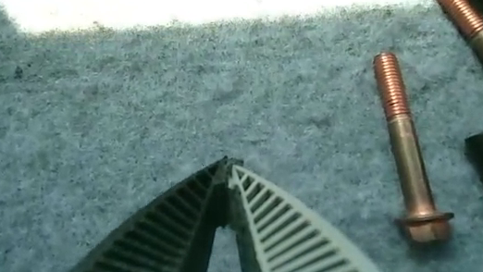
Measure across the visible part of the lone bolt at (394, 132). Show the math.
Physical size ≈ 6.6 cm
Edges: (374, 74), (433, 240)
Size in the image = √((433 − 374)² + (240 − 74)²) = 176 px
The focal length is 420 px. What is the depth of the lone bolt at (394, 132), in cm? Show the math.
Depth = focal length × physical size ÷ size in the image = 420 × 6.6 ÷ 176 = 15.8 cm
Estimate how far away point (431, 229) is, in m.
0.143
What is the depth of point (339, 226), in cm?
16.1
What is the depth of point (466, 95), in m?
0.166
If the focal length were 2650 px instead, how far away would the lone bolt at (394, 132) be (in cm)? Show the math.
Depth = focal length × physical size ÷ size in the image = 2650 × 6.6 ÷ 176 = 99.4 cm
